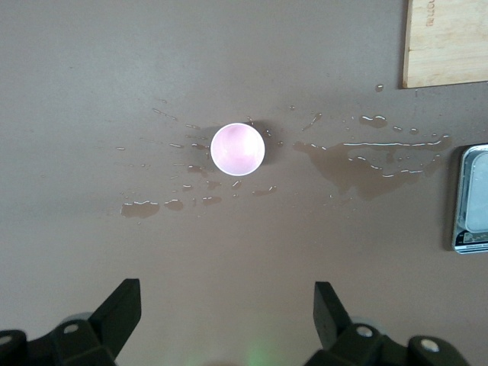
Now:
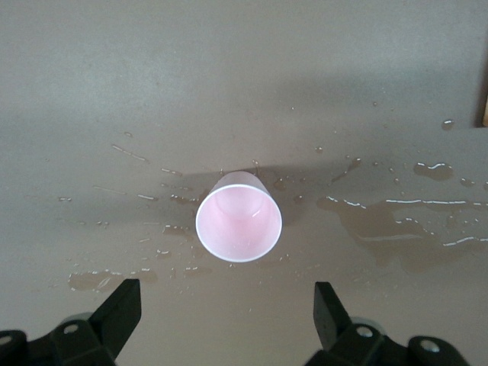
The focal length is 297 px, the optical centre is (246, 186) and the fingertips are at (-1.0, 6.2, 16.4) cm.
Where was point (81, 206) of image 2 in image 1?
[131, 153]
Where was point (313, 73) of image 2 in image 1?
[285, 56]
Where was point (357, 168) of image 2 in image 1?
[320, 120]
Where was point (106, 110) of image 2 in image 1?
[149, 85]
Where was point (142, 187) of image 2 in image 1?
[173, 138]
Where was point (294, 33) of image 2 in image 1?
[271, 30]
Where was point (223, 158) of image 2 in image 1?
[228, 116]
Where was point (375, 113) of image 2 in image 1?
[328, 81]
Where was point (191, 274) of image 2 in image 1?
[207, 202]
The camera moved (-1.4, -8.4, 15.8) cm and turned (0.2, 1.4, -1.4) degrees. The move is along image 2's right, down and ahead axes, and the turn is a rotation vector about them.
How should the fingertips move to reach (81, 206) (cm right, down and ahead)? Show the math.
In image 1: (131, 153)
Lens distortion: small
Without the rotation = (131, 153) rotated by (-0.2, -1.4, 1.4) degrees = (123, 151)
Disparity in y = 151 − 206 = -55 px
Pixels from centre = 151 − 186 = -35 px
Depth = (focal length × move down − pixels from centre × move ahead) / disparity = (297 × (-8.4) − (-35) × 15.8) / (-55) = (-2494.8 − (-553)) / (-55) = -1941.8 / (-55) = 35.3 cm
Right of the camera ≈ -19.8 cm
Down from the camera ≈ 2.4 cm
Offset = (right, down, depth) − fingertips = (-19.8, 2.4, 35.3) − (-1.0, 6.2, 16.4) = (-18.8, -3.8, 18.9) cm
Between the fingers? no
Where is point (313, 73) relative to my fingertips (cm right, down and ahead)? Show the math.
In image 1: (285, 56)
Lens distortion: small
Without the rotation = (285, 56) rotated by (-0.2, -1.4, 1.4) degrees = (281, 59)
Disparity in x = 281 − 313 = -32 px
Pixels from centre = 281 − 246 = 35 px
Depth = (focal length × move right − pixels from centre × move ahead) / disparity = (297 × (-1.4) − 35 × 15.8) / (-32) = (-415.8 − 553) / (-32) = -968.8 / (-32) = 30.3 cm
Right of the camera = (x − centre x) × depth / focal length = (313 − 246) × 30.3 / 297 = 6.8 cm
Down from the camera = (y − centre y) × depth / focal length = (73 − 186) × 30.3 / 297 = -11.5 cm
Offset = (right, down, depth) − fingertips = (6.8, -11.5, 30.3) − (-1.0, 6.2, 16.4) = (7.8, -17.7, 13.9) cm
Between the fingers? no
